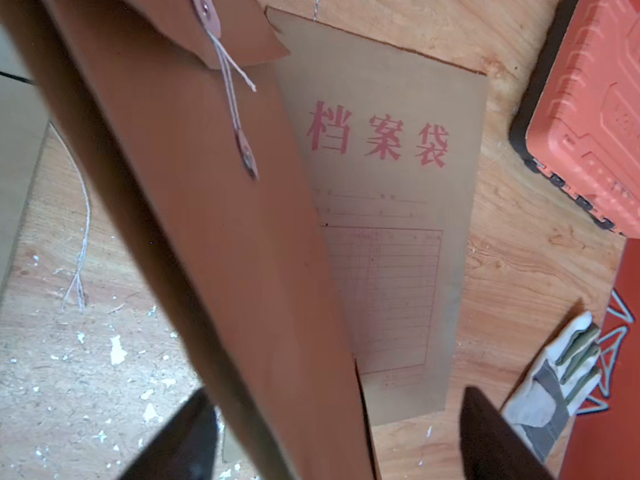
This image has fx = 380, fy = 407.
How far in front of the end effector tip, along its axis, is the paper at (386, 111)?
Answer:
0.271 metres more.
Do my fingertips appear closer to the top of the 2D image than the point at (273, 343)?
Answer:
No.
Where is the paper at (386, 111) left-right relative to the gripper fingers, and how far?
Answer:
That's 0.047 metres right.
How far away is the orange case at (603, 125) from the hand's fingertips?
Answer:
0.438 metres.
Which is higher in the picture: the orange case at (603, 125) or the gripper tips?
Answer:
The orange case at (603, 125) is higher in the picture.
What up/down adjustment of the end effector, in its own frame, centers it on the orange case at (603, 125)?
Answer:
Move 0.034 metres down.
